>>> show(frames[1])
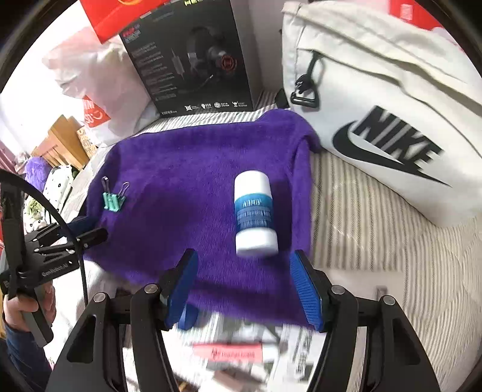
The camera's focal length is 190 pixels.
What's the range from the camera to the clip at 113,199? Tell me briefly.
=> 22.7 centimetres from the camera.
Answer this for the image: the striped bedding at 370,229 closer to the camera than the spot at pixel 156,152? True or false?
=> true
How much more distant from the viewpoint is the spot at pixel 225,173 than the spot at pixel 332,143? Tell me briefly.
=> By about 3.8 centimetres.
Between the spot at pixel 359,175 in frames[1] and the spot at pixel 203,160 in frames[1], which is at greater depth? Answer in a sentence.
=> The spot at pixel 203,160 in frames[1] is further.
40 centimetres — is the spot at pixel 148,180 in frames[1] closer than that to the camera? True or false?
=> true
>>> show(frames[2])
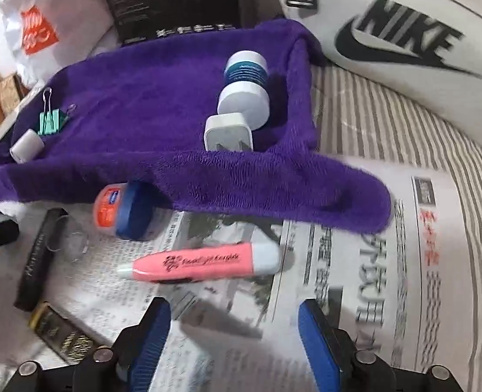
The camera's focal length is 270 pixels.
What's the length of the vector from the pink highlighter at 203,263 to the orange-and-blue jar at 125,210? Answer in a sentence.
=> I get 5.6 centimetres.
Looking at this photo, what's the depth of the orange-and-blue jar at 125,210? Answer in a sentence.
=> Its depth is about 14.4 centimetres.
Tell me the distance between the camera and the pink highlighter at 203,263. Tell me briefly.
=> Looks like 12.8 centimetres.
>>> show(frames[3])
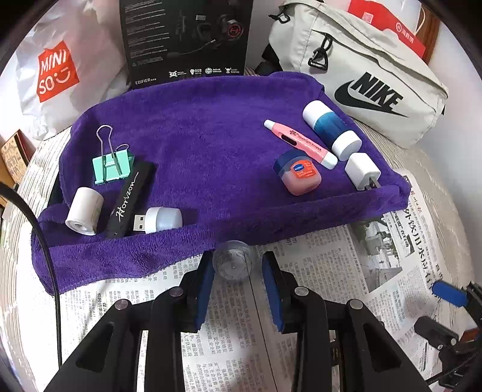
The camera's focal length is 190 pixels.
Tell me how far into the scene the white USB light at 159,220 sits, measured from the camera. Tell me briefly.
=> 11.0 centimetres from the camera.
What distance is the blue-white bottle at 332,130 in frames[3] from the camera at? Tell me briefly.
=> About 16.8 centimetres.
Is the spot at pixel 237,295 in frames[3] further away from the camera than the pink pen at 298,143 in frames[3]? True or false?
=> false
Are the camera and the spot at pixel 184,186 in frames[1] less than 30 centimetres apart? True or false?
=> true
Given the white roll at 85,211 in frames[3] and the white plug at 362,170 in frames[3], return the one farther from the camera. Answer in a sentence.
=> That's the white plug.
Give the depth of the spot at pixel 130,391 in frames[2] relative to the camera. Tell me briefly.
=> Estimated at 5.6 centimetres.
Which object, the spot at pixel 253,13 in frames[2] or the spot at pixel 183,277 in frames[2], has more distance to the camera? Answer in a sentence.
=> I think the spot at pixel 253,13 in frames[2].
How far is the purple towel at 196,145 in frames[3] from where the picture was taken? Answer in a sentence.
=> That's 17.4 centimetres.
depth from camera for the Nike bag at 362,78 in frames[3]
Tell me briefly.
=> Roughly 18.0 centimetres.
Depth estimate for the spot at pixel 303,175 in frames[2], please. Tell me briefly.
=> 12.7 centimetres or so.
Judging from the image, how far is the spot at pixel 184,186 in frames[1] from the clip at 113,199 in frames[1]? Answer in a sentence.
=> It's about 12.0 centimetres.
